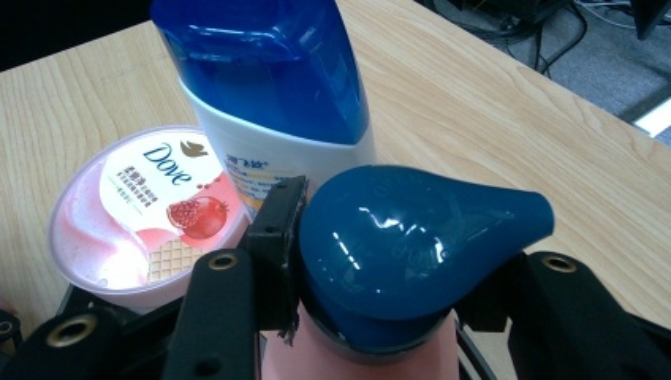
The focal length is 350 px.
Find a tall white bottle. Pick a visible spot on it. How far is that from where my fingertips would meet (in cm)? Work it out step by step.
Where the fingertips would meet: at (362, 209), depth ≈ 11.2 cm
Tall white bottle: at (265, 59), depth ≈ 7.9 cm
Ahead = object depth - fingertip depth = 7.9 - 11.2 = -3.3 cm
Right of the fingertips ≈ -2.5 cm
Down from the fingertips ≈ -3.7 cm
Distance = √(ahead² + right² + down²) = √((-3.3)² + (-2.5)² + (-3.7)²) = 5.6 cm
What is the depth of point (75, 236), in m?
0.156
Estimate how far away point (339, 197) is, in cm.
7.3
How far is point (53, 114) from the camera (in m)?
0.313
